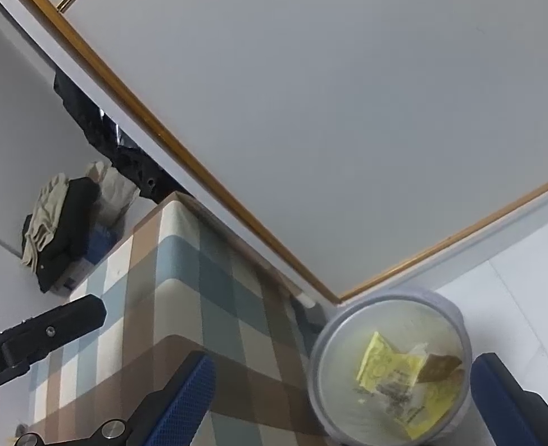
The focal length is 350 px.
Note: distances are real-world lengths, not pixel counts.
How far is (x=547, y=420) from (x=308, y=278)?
1.481ft

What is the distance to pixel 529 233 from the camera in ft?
1.722

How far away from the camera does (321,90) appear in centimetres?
31.4

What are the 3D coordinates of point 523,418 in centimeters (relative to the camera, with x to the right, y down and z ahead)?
(5.9, 4.8, 5.8)

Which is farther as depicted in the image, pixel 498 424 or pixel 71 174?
pixel 71 174

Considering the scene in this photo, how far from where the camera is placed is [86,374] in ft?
1.156

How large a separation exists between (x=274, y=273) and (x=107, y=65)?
356mm

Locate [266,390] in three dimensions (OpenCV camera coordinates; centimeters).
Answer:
(-1.3, 17.3, 33.4)

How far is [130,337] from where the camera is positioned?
12.76 inches

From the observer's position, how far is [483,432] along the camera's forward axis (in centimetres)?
39.9

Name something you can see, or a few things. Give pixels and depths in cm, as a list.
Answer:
- brown scrap [440, 367]: 46.5 cm

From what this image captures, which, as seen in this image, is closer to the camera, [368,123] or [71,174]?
[368,123]

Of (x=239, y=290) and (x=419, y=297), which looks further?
(x=239, y=290)

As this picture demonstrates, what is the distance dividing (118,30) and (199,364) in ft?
0.900

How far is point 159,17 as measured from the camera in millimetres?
243

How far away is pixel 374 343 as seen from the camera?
460mm

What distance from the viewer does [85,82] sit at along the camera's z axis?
26.4cm

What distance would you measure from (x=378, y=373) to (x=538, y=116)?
1.455 feet
